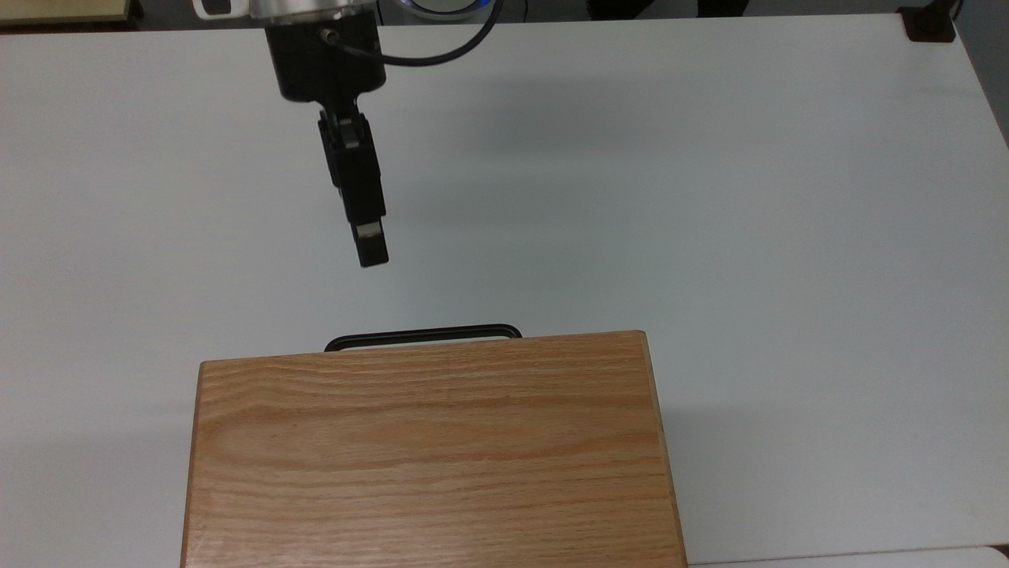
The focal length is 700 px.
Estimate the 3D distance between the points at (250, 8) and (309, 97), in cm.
6.6
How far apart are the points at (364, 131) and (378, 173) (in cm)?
3.1
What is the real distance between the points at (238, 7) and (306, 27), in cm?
5.2
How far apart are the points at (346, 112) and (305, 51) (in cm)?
4.6
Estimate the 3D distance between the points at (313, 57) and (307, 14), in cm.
2.7
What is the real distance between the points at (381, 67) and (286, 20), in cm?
6.9
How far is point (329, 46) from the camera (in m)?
0.462
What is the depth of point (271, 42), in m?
0.469
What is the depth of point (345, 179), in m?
0.470
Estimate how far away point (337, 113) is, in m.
0.477
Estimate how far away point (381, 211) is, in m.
0.492
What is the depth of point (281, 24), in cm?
46.5
